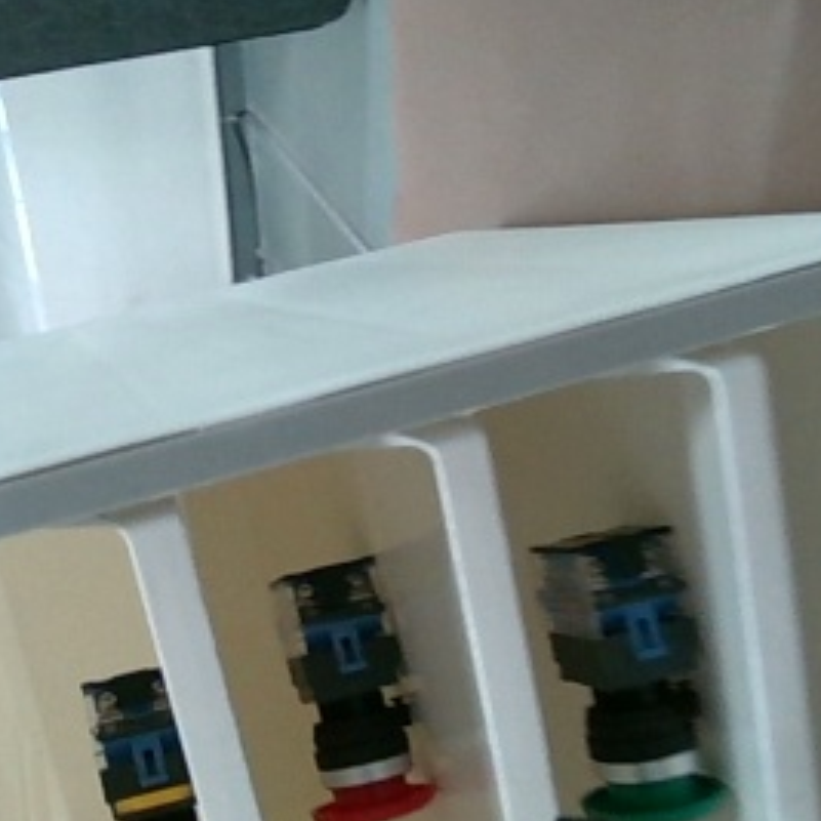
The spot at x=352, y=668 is 16.9 cm above the table.
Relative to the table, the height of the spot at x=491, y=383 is 15.5 cm.
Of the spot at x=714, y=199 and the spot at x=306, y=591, the spot at x=714, y=199 is lower.
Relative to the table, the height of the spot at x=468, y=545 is 16.2 cm.
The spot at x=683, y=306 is 11.0 cm above the table.
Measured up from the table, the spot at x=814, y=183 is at 0.0 cm.
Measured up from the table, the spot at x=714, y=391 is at 9.9 cm.
